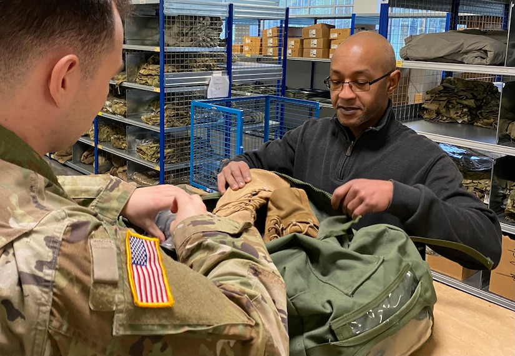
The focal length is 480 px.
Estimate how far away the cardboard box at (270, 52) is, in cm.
577.7
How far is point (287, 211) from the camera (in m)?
1.233
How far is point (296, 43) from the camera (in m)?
6.316
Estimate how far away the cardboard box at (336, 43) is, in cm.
590.0
